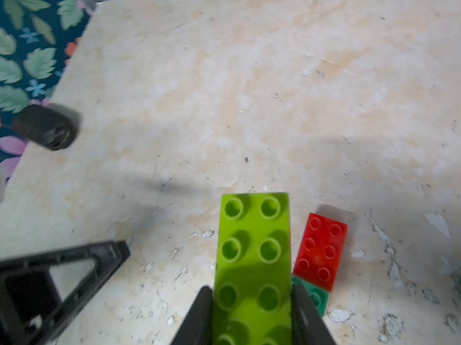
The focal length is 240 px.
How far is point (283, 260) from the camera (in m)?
0.09
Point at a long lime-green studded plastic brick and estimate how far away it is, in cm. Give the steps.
Location: (252, 323)
Edges: (214, 286), (290, 286)
Span in the image = 290 - 214 = 76 px
True span: about 2.7 cm
Distance = focal length * true span / span in the image = 240 * 2.7 / 76 = 8.5 cm
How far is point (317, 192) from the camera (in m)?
0.22
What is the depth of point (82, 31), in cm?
61.0
